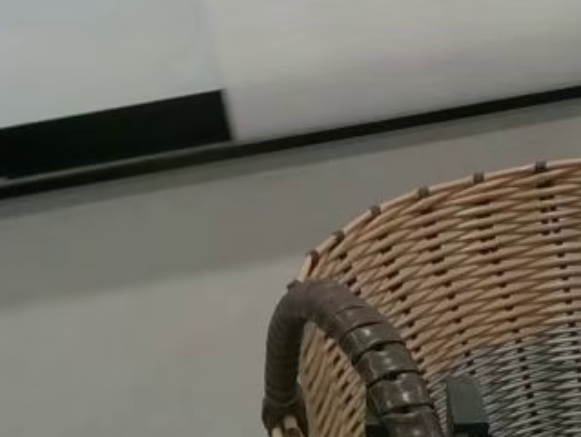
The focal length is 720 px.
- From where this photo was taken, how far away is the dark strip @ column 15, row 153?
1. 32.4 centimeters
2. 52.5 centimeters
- 2
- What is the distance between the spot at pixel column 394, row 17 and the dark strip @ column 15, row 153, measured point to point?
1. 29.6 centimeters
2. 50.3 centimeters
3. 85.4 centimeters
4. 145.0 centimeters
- 1
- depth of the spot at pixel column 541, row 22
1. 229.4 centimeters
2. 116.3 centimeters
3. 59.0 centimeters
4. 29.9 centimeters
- 3
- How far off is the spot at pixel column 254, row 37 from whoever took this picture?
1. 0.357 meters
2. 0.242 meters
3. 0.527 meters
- 3
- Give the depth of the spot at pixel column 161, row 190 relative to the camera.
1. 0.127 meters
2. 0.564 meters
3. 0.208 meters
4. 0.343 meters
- 2
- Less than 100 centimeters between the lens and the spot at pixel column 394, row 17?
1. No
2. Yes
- 2
